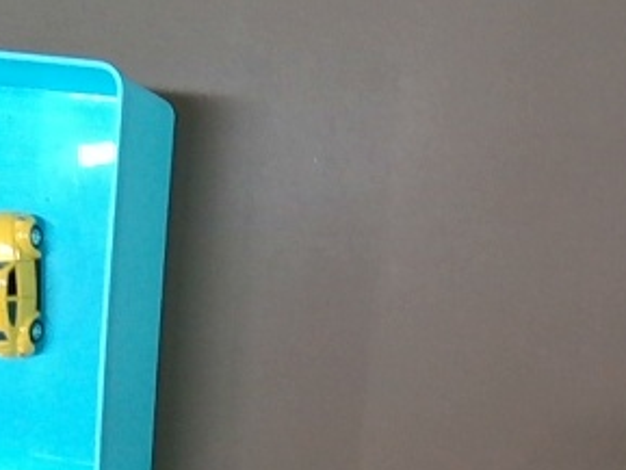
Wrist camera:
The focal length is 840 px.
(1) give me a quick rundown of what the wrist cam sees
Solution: A bright blue plastic bin is cut off by the left edge of the frame, with a yellow toy car inside it, also partly out of view. The rest of the view is a plain, dark grey-brown surface with nothing else on it.
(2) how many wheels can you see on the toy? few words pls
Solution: Two wheels visible
(3) How far away from the viewer does the turquoise bin near <131, 312> sit? (in millimetres)
Solution: About 570 mm from the camera.
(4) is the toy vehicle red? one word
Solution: Yellow
